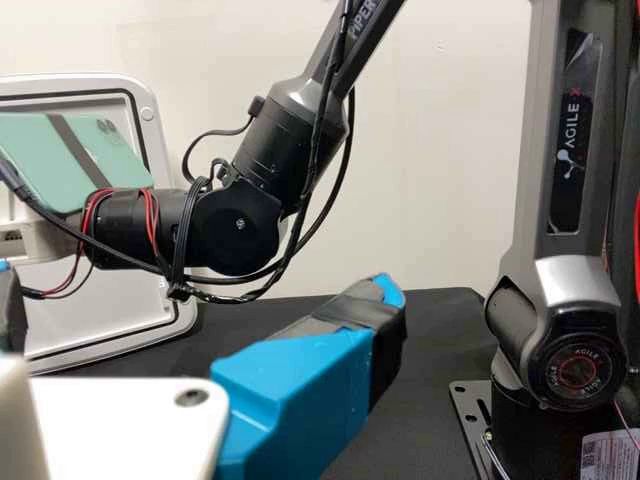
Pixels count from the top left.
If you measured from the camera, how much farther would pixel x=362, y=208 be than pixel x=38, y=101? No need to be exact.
196 mm, approximately.
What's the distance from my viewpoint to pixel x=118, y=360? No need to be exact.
618 mm.
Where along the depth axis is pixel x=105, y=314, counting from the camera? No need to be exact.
Looks like 619 mm.
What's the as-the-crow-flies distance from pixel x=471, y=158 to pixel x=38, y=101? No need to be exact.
About 601 mm.
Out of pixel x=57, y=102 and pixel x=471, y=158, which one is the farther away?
The farther one is pixel x=471, y=158.
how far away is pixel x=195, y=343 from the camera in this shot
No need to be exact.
I'd estimate 644 mm.
